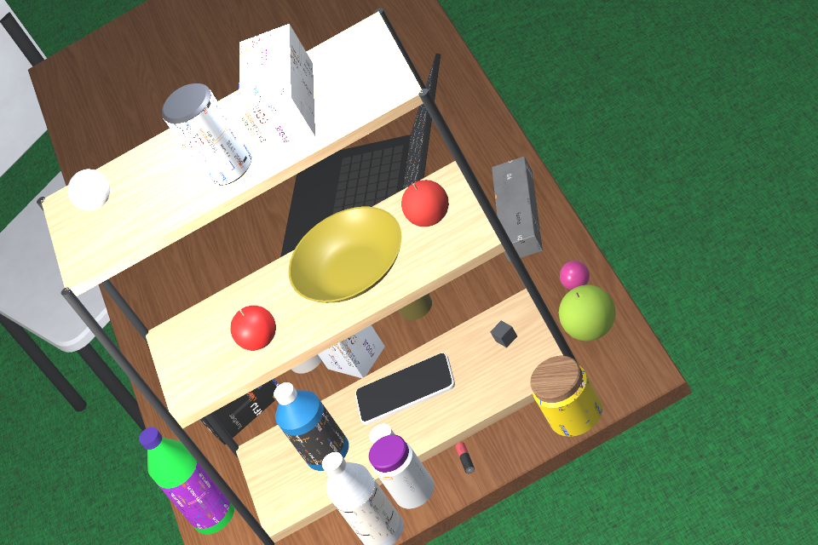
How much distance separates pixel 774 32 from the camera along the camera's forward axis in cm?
418.0

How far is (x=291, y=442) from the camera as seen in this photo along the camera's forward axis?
2.843 m

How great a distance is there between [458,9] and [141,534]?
4.872 feet

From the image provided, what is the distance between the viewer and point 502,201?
10.040 feet

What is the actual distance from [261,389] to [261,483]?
16.2 cm

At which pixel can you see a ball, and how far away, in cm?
(89,190), 249.2 cm

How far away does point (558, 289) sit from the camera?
2.943 meters

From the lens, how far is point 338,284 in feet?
8.800

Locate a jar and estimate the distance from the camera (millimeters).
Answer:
(566, 396), 2688 millimeters

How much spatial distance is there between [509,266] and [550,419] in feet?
1.161

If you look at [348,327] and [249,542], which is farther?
[249,542]

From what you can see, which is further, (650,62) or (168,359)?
(650,62)

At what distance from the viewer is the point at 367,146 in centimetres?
331.3

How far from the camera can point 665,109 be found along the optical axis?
13.650 ft

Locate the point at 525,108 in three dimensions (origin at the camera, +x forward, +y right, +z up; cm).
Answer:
(433.9, 25.4, 35.9)

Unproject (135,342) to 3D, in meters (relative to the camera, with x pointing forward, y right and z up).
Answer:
(3.243, -0.448, -0.115)

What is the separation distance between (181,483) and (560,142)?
165.1 cm

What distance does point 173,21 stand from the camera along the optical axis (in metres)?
3.800

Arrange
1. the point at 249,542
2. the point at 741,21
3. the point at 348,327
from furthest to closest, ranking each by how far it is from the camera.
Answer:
1. the point at 741,21
2. the point at 249,542
3. the point at 348,327
